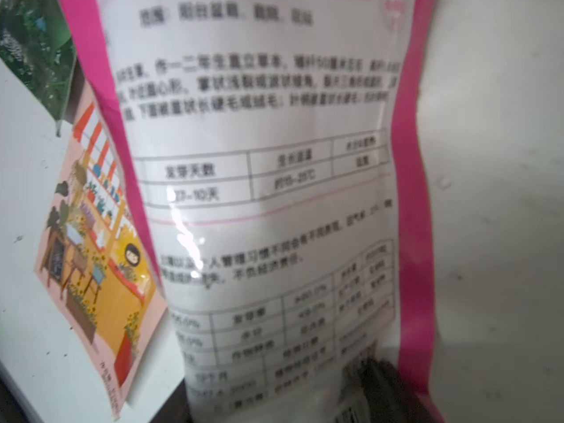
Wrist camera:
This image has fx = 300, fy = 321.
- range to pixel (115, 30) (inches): 1.9
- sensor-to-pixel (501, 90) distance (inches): 2.9
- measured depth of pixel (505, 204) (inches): 3.0
